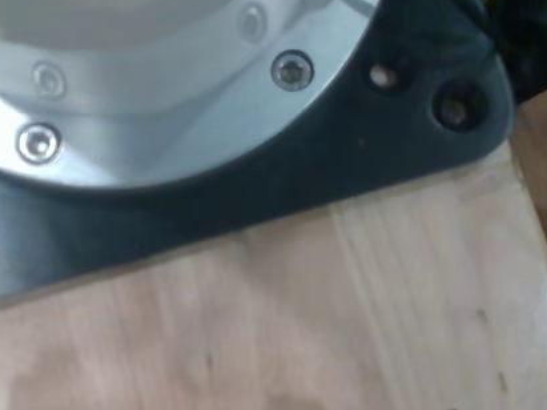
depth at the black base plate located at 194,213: 17.2cm
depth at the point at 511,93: 17.8cm
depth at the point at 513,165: 18.3cm
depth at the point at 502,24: 17.9cm
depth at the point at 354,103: 17.7cm
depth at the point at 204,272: 17.6cm
